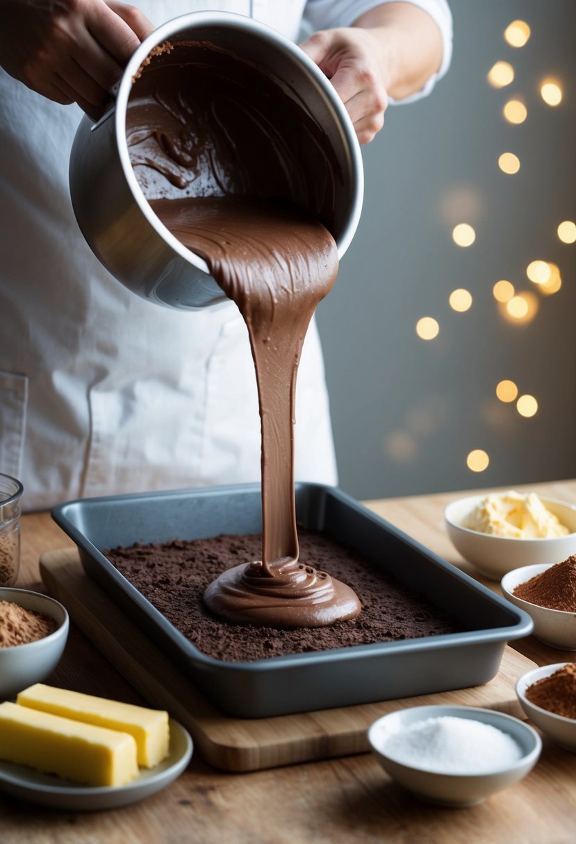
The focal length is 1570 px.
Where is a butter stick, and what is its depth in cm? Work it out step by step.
Pixel: (105, 716)
Endpoints: (24, 690), (168, 740)
Size in the image = √((168 - 24)² + (740 - 690)²) = 152 px
Physical size ≈ 8.7 cm
Distance = focal length · physical size / size in the image = 1570 · 8.7 / 152 = 89.9 cm
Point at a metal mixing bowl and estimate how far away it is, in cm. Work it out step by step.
Pixel: (125, 196)
Endpoints: (94, 252), (313, 62)
Size in the image = √((313 - 94)² + (252 - 62)²) = 290 px
Physical size ≈ 18.5 cm
Distance = focal length · physical size / size in the image = 1570 · 18.5 / 290 = 100.2 cm
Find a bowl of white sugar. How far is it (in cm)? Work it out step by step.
Pixel: (454, 751)
Endpoints: (370, 745), (537, 756)
Size in the image = √((537 - 370)² + (756 - 745)²) = 167 px
Physical size ≈ 9.4 cm
Distance = focal length · physical size / size in the image = 1570 · 9.4 / 167 = 88.4 cm
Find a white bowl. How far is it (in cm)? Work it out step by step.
Pixel: (454, 781)
Endpoints: (372, 749), (537, 760)
Size in the image = √((537 - 372)² + (760 - 749)²) = 165 px
Physical size ≈ 9.2 cm
Distance = focal length · physical size / size in the image = 1570 · 9.2 / 165 = 87.5 cm
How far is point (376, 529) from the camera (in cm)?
119.2
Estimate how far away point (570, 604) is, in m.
1.071
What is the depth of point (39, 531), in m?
1.300
